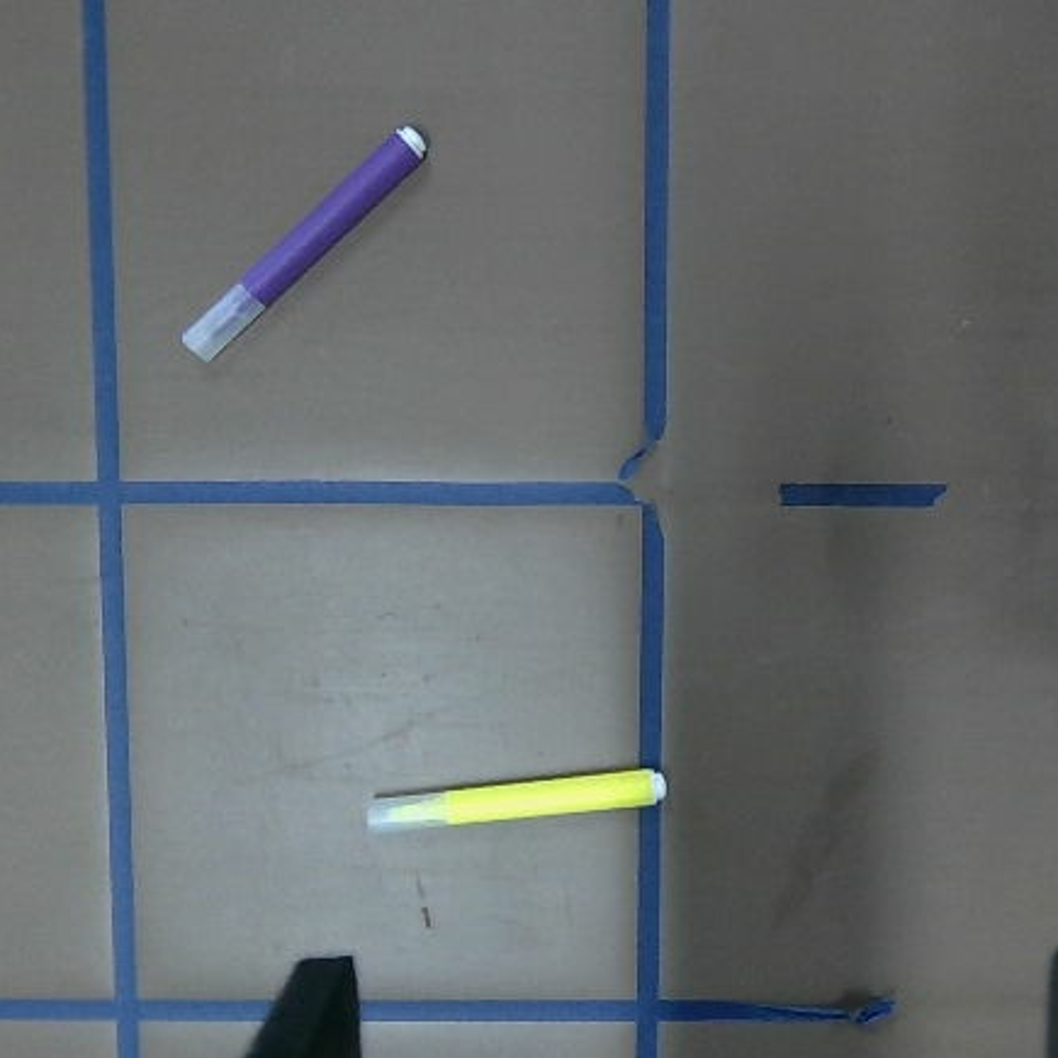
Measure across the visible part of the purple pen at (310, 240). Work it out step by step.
True span ≈ 13.8 cm
Opposite edges: (191, 354), (424, 133)
Apparent span = √((424 - 191)² + (354 - 133)²) = 321 px
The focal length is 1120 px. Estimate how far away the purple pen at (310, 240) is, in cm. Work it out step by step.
Distance from the camera = focal length × true span / apparent span = 1120 × 13.8 / 321 = 48.1 cm
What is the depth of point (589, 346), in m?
0.492
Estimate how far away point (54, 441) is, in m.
0.493
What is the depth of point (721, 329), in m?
0.492
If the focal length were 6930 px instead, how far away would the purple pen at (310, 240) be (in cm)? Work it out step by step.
Distance from the camera = focal length × true span / apparent span = 6930 × 13.8 / 321 = 297.9 cm
